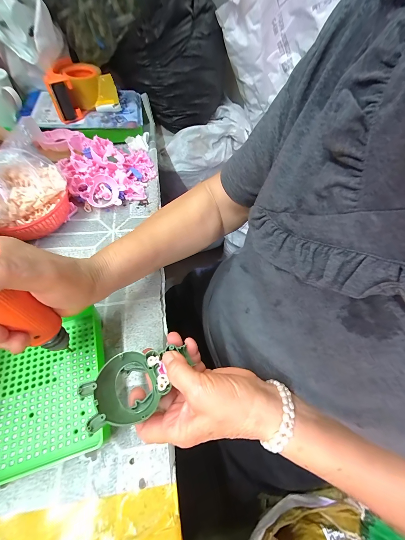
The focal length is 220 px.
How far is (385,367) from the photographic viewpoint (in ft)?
0.520

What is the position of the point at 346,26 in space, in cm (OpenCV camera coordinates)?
(11.2, -19.0, 17.5)

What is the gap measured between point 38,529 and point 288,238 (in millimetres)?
348

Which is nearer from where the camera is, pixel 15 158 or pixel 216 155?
pixel 15 158

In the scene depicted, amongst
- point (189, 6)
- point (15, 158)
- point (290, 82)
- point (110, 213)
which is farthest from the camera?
point (189, 6)

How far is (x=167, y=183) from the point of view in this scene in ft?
2.151

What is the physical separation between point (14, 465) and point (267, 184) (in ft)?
1.213

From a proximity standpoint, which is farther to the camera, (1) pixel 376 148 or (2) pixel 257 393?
(2) pixel 257 393

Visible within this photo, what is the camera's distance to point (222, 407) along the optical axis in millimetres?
185

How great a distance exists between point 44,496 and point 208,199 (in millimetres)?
360

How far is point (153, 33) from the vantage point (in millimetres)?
469

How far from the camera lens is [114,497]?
0.693 ft

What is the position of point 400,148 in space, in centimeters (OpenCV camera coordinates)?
(12.2, -7.4, 13.8)

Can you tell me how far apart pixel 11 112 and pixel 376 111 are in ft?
2.209

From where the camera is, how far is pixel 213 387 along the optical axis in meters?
0.190

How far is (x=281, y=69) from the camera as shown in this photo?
64.3 centimetres

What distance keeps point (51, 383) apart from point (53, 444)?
58 millimetres

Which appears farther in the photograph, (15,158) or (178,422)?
(15,158)

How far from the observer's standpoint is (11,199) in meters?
0.312

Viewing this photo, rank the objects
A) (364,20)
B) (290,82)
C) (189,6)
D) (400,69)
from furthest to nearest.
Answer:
(189,6), (290,82), (364,20), (400,69)

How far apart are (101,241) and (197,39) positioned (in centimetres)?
55.0

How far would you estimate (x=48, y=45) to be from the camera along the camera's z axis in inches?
16.46

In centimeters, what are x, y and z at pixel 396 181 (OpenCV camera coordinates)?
(12.1, -5.5, 13.9)
